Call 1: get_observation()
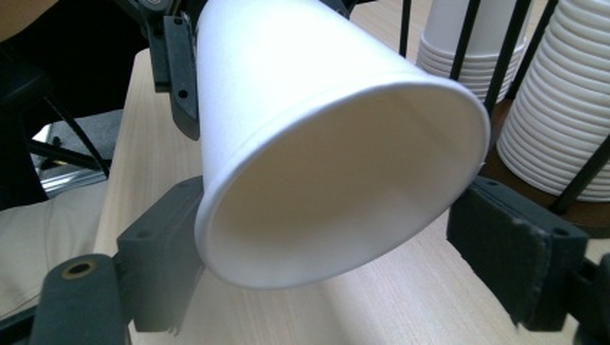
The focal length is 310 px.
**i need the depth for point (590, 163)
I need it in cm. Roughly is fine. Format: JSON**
{"answer_cm": 15}

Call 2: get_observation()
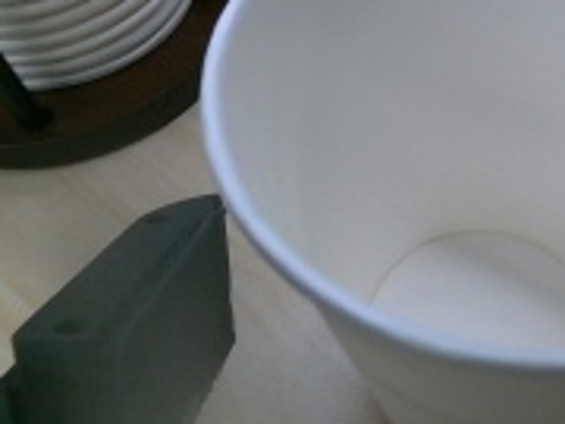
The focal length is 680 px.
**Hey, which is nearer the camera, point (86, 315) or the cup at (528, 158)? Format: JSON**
{"answer": "point (86, 315)"}

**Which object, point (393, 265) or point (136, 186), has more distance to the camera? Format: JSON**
{"answer": "point (136, 186)"}

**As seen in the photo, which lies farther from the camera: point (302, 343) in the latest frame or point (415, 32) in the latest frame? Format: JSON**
{"answer": "point (302, 343) in the latest frame"}

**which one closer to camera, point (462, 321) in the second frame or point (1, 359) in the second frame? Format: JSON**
{"answer": "point (462, 321) in the second frame"}

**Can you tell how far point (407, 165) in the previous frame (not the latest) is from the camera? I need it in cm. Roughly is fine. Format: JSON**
{"answer_cm": 9}

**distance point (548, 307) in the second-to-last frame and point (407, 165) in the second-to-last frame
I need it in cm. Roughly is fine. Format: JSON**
{"answer_cm": 4}

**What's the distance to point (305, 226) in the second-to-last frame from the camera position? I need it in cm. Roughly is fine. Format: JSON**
{"answer_cm": 10}

